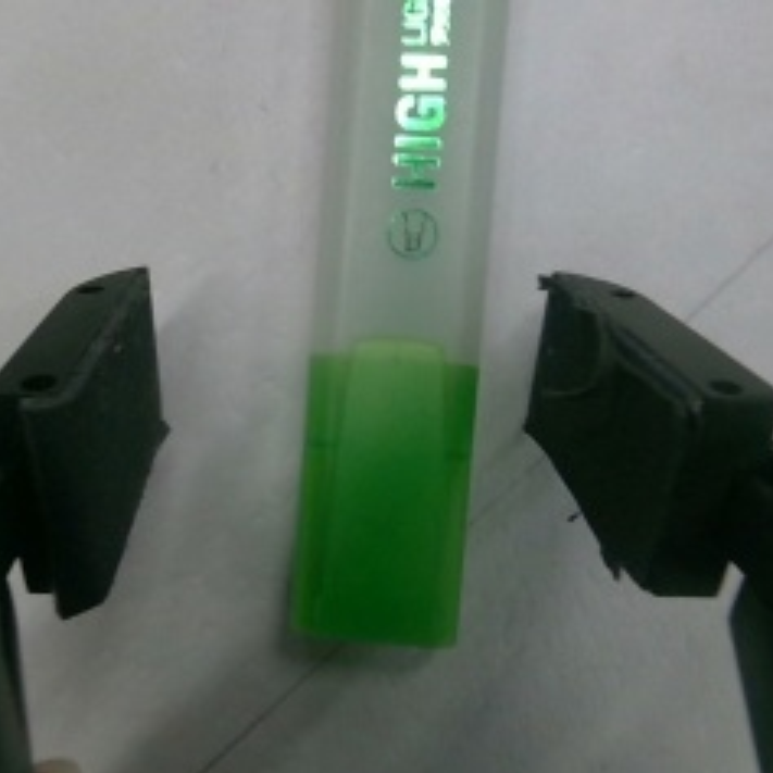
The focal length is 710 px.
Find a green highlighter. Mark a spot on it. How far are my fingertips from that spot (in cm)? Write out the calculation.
Where the fingertips would meet: pixel (331, 360), depth ~ 10.8 cm
Green highlighter: pixel (412, 135), depth ~ 9.4 cm
Ahead = object depth - fingertip depth = 9.4 - 10.8 = -1.4 cm
Right of the fingertips ~ 1.0 cm
Down from the fingertips ~ -3.0 cm
Distance = sqrt(ahead**2 + right**2 + down**2) = sqrt((-1.4)**2 + 1.0**2 + (-3.0)**2) = 3.5 cm
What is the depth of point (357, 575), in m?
0.09
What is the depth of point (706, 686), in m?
0.10
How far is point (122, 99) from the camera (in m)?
0.11
